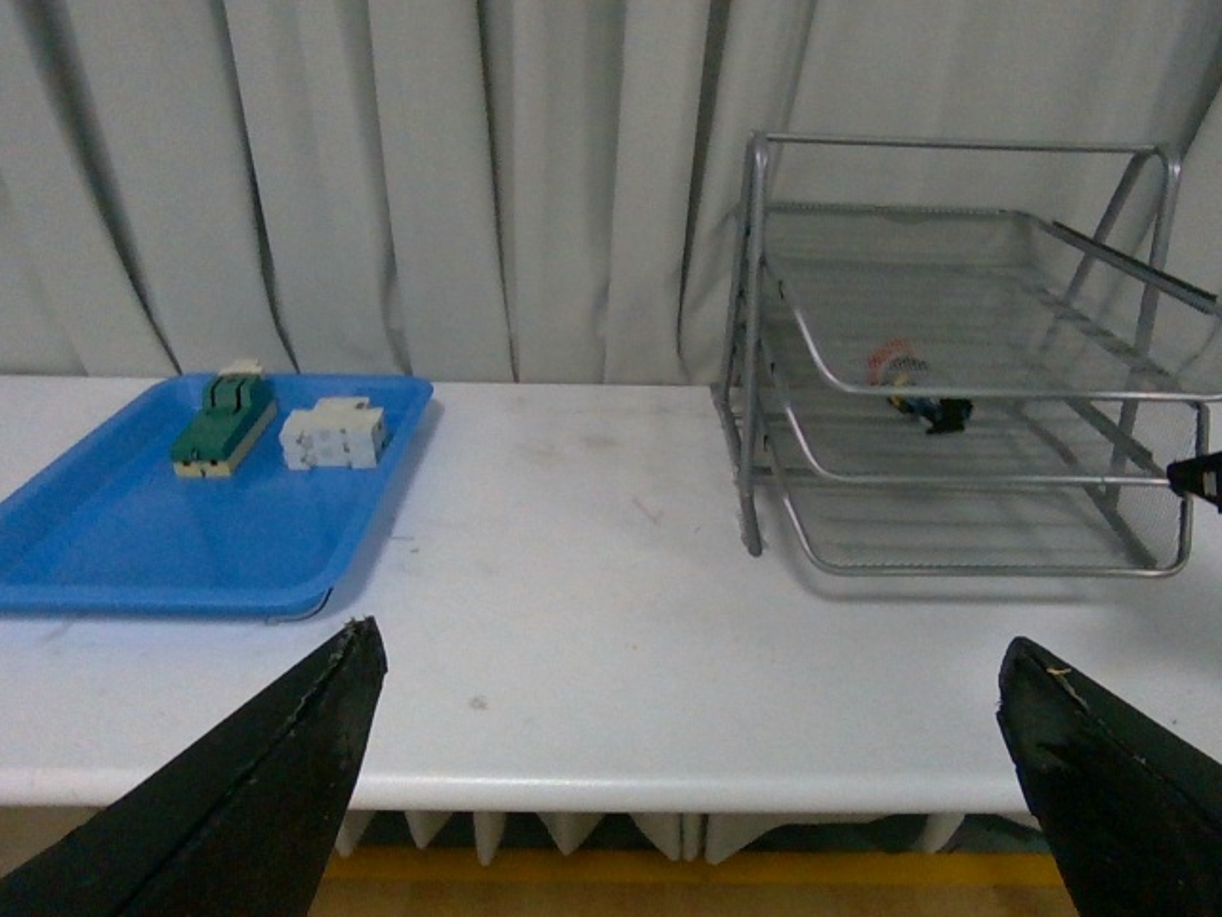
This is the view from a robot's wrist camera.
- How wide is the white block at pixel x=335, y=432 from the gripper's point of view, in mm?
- about 80 millimeters
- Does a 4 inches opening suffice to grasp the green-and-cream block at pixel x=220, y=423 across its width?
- yep
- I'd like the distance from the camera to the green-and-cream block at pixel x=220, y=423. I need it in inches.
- about 24.8 inches
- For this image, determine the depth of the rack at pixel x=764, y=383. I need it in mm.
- about 550 millimeters
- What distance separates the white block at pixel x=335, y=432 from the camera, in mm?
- about 598 millimeters
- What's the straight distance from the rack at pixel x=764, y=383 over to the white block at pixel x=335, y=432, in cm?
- about 33.2 centimeters
